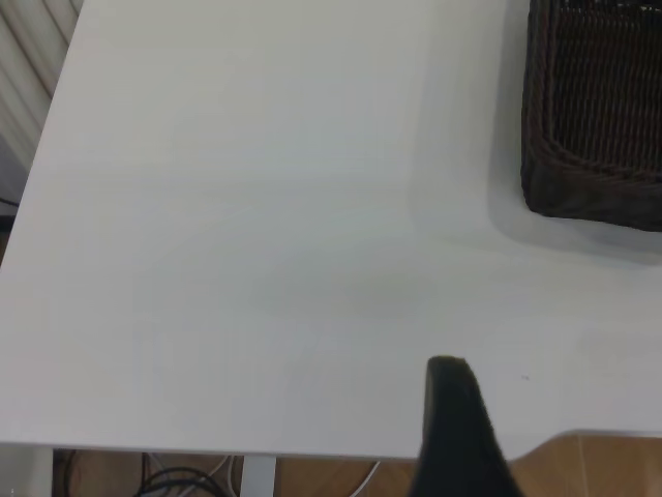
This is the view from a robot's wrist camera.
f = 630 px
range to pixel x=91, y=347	0.491 meters
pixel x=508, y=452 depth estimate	0.451 meters
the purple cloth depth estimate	purple cloth not visible
